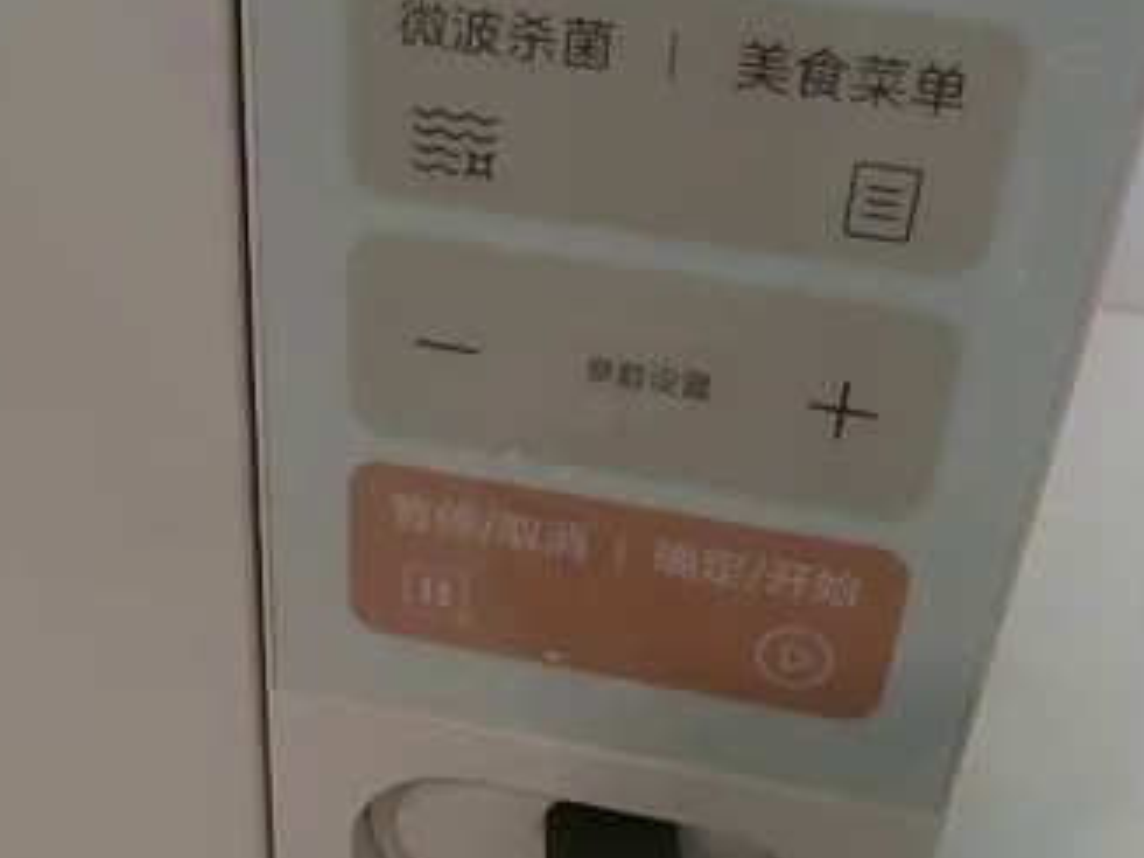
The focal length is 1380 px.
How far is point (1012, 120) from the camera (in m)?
0.114
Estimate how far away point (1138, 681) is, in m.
0.269
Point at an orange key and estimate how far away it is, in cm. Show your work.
Position in the image: (620, 593)
Endpoints: (350, 546), (898, 640)
Apparent size = √((898 - 350)² + (640 - 546)²) = 556 px
Physical size ≈ 5.9 cm
Depth = focal length · physical size / apparent size = 1380 · 5.9 / 556 = 14.6 cm
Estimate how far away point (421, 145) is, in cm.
12.6
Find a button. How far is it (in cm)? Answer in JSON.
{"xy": [477, 849], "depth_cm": 17.1}
